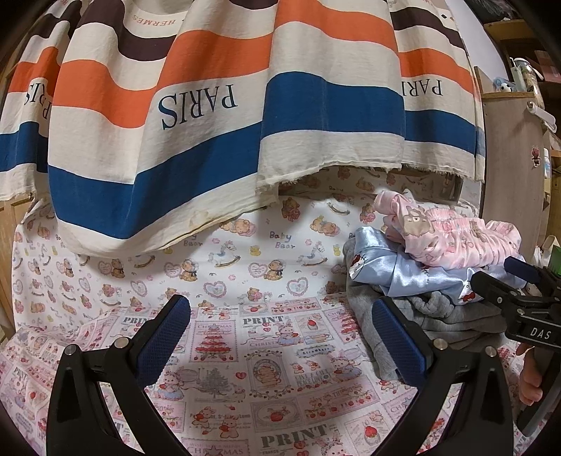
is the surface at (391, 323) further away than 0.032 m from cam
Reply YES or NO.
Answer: YES
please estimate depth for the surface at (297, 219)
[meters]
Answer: 0.301 m
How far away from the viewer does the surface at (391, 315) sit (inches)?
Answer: 3.2 in
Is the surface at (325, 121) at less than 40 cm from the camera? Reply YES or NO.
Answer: YES
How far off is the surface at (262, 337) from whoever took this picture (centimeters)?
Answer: 23.4 cm
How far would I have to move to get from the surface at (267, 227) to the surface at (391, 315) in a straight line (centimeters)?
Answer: 22.5 cm
